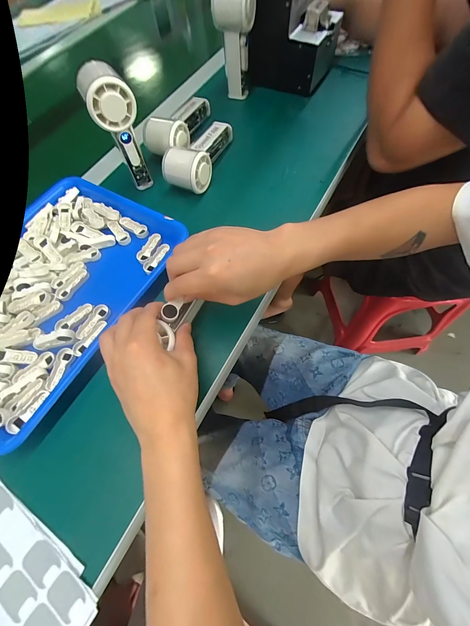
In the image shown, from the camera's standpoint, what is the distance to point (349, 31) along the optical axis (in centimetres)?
58.2

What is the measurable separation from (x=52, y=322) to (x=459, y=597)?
478 mm

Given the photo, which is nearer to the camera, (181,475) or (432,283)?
(181,475)

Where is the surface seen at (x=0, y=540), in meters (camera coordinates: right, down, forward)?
(-0.222, 0.216, 0.256)

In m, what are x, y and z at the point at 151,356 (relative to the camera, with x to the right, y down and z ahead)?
(-0.070, 0.036, 0.224)

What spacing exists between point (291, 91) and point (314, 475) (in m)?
0.689

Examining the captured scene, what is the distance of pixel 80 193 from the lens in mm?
433

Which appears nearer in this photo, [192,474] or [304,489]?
[192,474]

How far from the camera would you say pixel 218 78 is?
1.792 feet

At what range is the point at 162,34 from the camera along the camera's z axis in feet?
3.194

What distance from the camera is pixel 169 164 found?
0.407m

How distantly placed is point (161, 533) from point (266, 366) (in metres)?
0.363

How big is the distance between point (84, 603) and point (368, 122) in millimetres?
726

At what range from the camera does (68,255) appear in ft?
1.252

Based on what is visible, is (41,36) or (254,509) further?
(41,36)

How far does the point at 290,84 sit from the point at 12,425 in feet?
2.299

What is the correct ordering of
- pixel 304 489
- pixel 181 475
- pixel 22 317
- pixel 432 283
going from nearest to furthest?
pixel 181 475
pixel 22 317
pixel 304 489
pixel 432 283

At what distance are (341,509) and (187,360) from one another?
0.281m

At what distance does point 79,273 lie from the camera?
1.225 ft

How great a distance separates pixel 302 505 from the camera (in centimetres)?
37.1

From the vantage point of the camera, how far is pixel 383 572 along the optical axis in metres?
0.311

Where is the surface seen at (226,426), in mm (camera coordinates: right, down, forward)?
(-16, 211, 500)

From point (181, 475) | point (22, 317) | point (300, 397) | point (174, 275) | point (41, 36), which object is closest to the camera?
point (181, 475)
